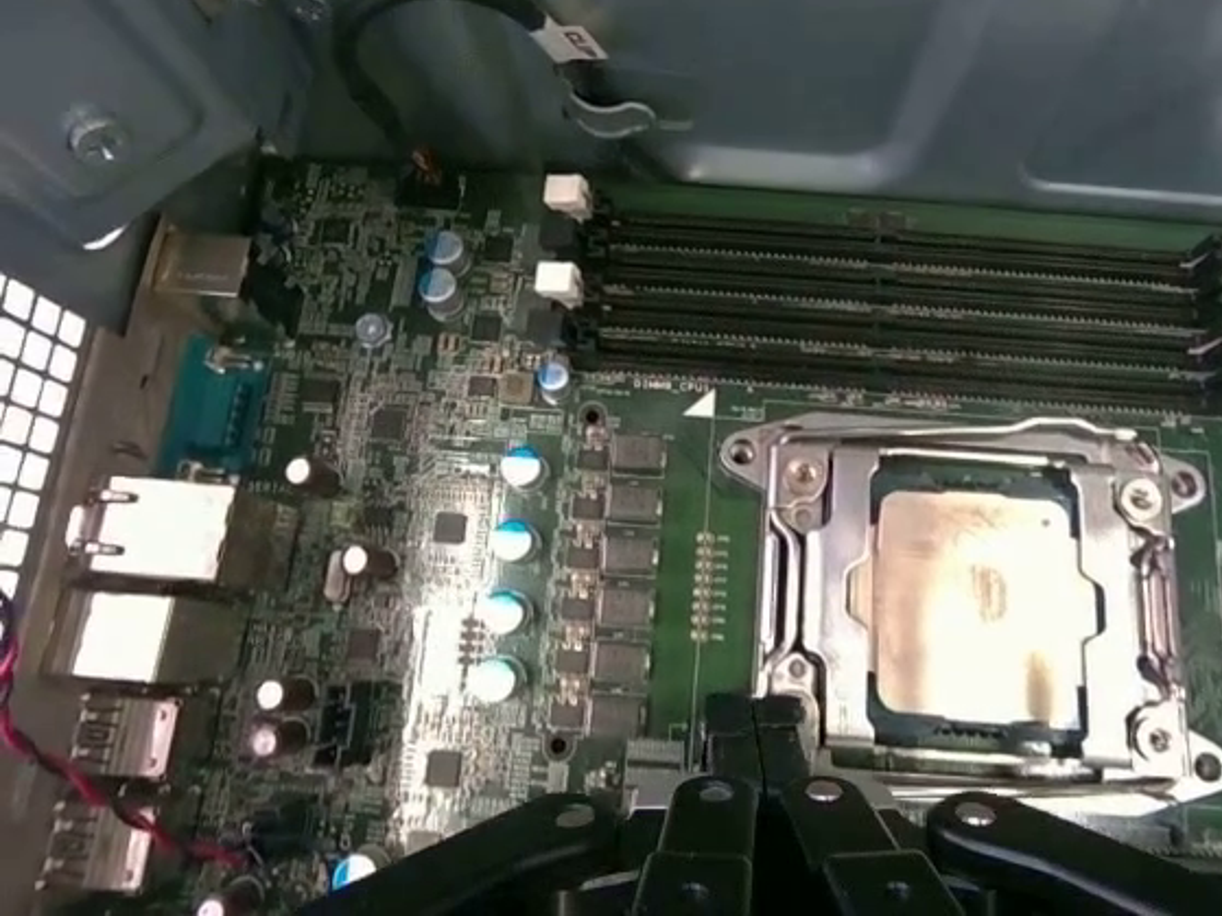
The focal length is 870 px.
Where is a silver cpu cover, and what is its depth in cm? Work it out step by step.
Position in the image: (969, 626)
Endpoints: (760, 610), (1173, 618)
Size in the image = √((1173 − 760)² + (618 − 610)²) = 413 px
True size ≈ 8.2 cm
Distance = focal length × true size ÷ size in the image = 870 × 8.2 ÷ 413 = 17.3 cm
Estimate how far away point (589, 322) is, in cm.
17.8
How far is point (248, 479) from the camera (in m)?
0.178
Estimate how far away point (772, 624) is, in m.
0.170
